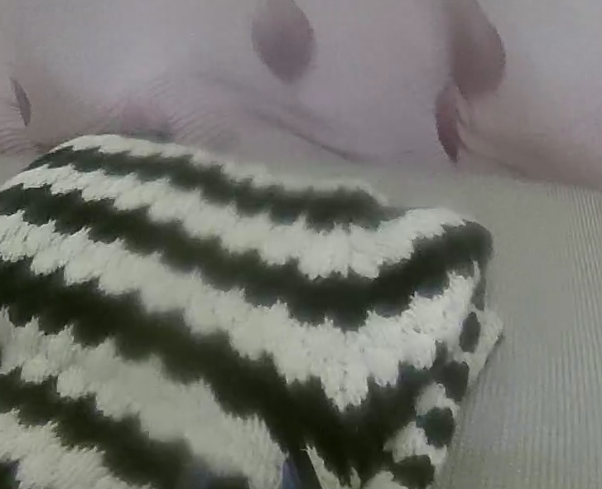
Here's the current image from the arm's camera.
depth from camera for the surface at [580, 395]
Answer in centimeters.
Answer:
Approximately 23.6 centimetres.
Estimate depth: the surface at [122, 43]. Answer in centimeters.
Answer:
Roughly 54.2 centimetres.
What is the depth value of the surface at [512, 384]? Answer in centimeters.
Answer:
It's 24.5 centimetres away.
In three-dimensional space, how far apart are the surface at [512, 384] and the surface at [589, 367]? Answer in centimeters.
Answer:
They're about 4.3 centimetres apart.
How far do you reckon the surface at [585, 349] is from the surface at [122, 43]? Answer in centimeters.
Answer:
I'd say 46.8 centimetres.
